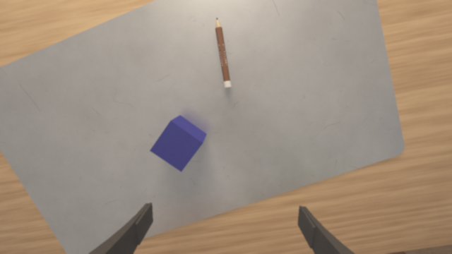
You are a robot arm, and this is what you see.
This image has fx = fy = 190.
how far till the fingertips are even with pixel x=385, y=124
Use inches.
About 5.9 inches.
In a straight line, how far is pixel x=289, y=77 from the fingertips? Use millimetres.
About 203 millimetres.
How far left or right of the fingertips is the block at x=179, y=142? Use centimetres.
5.8 centimetres left.
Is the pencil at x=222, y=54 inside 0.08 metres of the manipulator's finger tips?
Nope.
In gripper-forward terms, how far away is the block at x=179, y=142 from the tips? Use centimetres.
About 10.2 centimetres.
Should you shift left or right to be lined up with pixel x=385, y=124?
Right.
